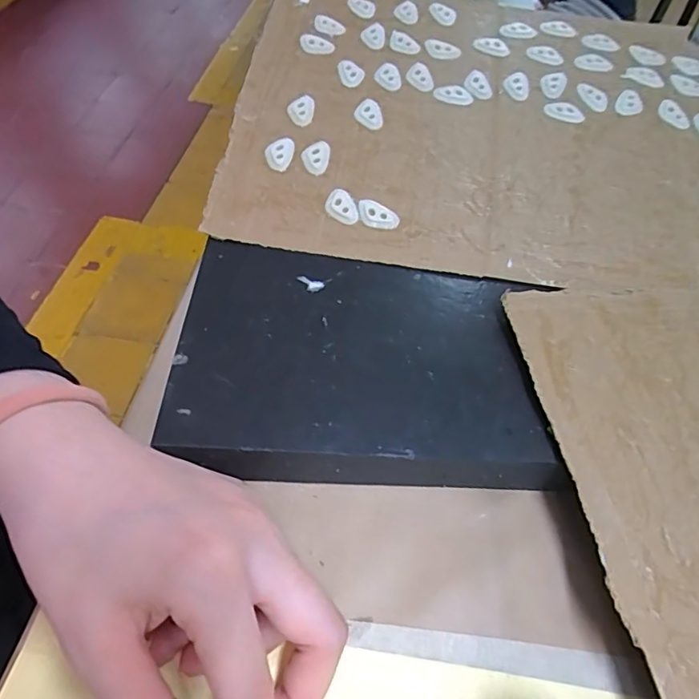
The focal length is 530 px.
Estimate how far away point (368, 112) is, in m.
0.347
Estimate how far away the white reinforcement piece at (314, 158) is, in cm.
33.3
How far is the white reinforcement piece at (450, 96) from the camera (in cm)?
35.8
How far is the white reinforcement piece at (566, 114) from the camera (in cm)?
35.3
